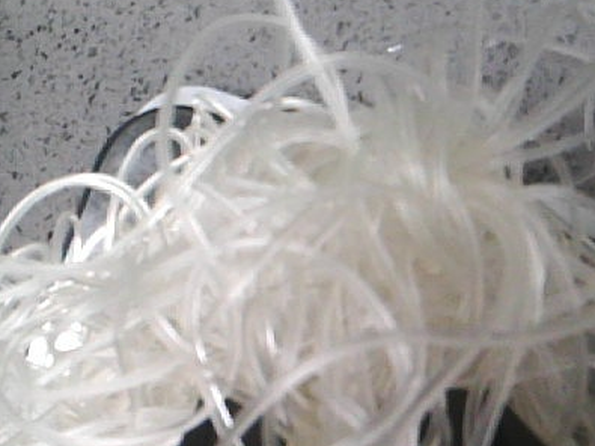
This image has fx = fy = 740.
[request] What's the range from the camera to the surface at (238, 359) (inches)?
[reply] 4.3 inches
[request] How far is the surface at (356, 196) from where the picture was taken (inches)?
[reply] 4.7 inches
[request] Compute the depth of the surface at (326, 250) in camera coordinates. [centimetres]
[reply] 11.6 centimetres
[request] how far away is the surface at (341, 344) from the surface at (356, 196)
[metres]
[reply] 0.026 metres
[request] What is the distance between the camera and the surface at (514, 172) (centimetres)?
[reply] 13.1 centimetres
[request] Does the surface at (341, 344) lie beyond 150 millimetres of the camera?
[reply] no
